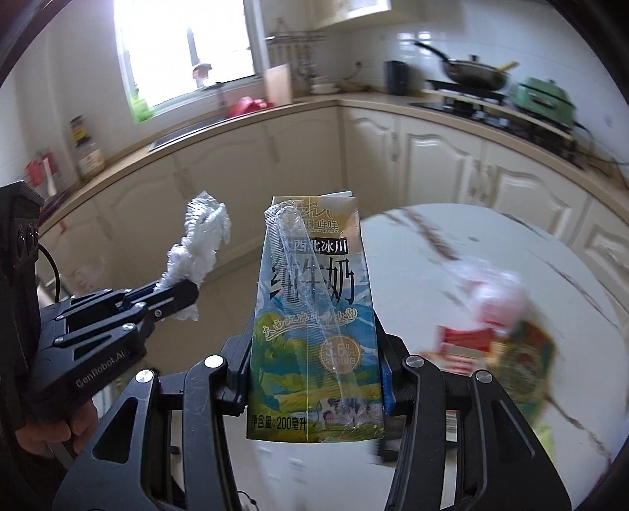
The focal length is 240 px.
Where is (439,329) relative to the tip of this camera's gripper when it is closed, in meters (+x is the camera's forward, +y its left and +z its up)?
(0.096, -0.135, -0.044)

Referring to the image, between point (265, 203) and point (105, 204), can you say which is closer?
point (105, 204)

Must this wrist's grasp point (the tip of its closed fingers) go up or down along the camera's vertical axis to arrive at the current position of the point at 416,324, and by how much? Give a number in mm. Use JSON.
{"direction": "down", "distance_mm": 39}

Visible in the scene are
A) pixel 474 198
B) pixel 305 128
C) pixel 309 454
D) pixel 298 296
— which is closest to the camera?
pixel 298 296

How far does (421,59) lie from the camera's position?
103.9 cm

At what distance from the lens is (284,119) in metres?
1.050

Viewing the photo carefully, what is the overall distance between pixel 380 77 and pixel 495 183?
1.292m

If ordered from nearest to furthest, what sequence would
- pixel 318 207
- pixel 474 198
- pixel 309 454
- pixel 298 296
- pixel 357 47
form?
pixel 298 296
pixel 318 207
pixel 309 454
pixel 474 198
pixel 357 47

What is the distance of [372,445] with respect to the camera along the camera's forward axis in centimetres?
15.0

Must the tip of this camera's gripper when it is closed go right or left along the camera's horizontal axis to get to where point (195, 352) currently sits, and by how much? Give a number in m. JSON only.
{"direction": "left", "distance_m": 0.554}

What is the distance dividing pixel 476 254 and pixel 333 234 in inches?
11.52

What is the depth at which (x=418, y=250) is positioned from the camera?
319 millimetres

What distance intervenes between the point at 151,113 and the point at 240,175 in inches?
33.14

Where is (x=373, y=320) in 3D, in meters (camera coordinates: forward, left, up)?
(0.090, -0.024, -0.026)

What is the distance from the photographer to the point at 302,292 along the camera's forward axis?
0.316 ft

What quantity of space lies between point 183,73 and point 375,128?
1328mm

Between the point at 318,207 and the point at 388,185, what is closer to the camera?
the point at 318,207

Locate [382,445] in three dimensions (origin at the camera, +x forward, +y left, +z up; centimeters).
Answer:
(14.5, -5.7, -15.5)

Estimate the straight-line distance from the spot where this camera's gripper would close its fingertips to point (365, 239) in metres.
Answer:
0.241

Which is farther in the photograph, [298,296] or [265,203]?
[265,203]

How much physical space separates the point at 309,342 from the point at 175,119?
166.6 centimetres

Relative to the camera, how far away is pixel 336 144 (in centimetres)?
128.4

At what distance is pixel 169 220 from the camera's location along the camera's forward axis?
3.312 feet

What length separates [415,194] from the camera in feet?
3.337

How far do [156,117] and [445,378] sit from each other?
172.4 centimetres

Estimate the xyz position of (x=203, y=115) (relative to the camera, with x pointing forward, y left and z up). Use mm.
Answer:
(1275, 705, 897)

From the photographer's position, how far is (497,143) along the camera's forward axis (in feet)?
1.824
